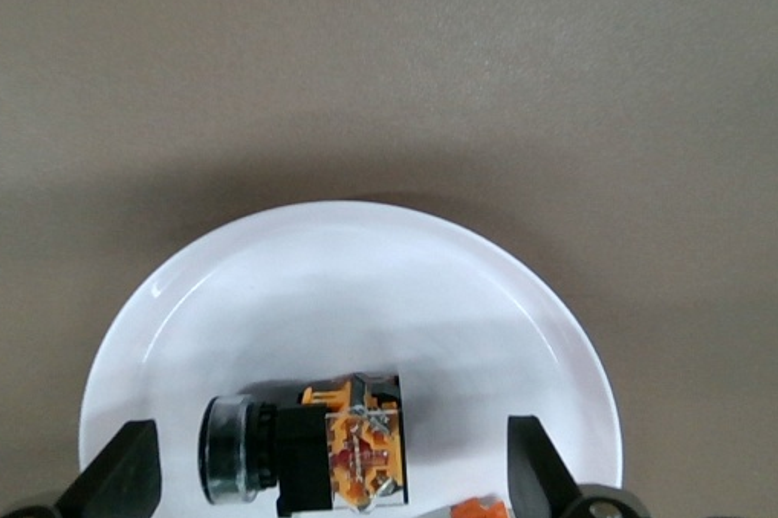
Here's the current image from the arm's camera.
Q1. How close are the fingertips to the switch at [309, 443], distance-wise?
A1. 31 mm.

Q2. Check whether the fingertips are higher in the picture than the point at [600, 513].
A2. Yes.

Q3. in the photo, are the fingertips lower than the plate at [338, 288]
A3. Yes.

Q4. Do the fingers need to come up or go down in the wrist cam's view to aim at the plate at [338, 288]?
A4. Up.

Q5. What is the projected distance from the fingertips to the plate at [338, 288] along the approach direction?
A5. 43 mm.

